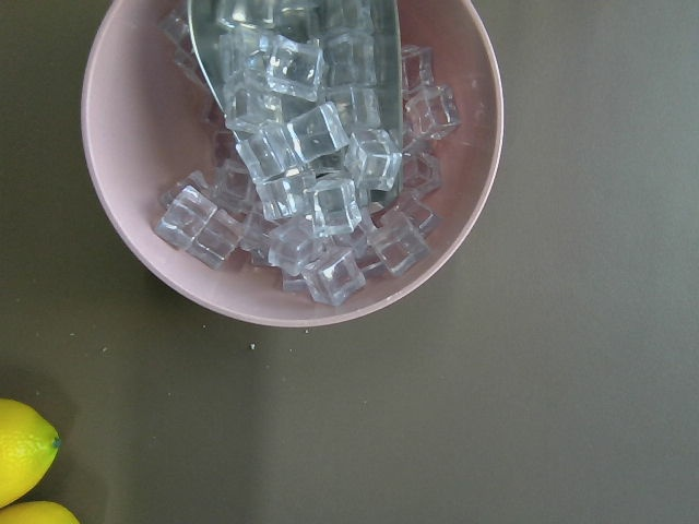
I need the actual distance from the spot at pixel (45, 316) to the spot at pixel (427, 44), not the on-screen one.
approx. 11.7 in
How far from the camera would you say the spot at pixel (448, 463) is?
approx. 13.5 in
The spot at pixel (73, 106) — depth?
approx. 13.1 in
